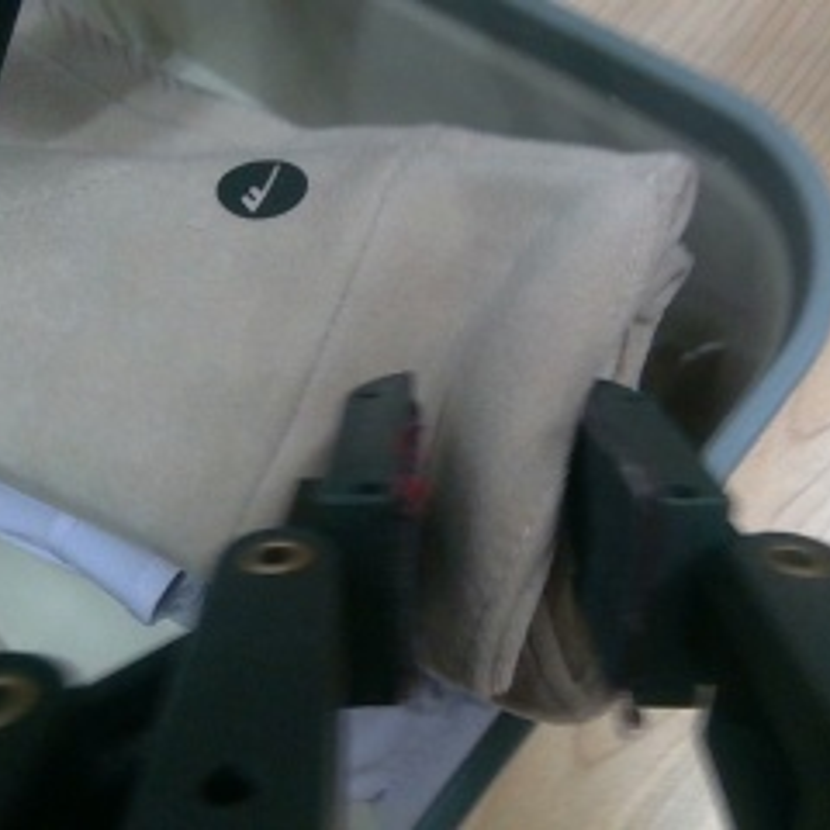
### Width of the round black logo please. Use cm. Return JSON.
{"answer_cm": 1.4}

### Estimate the distance between the camera and the round black logo. Use cm. Return JSON.
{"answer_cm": 12.2}

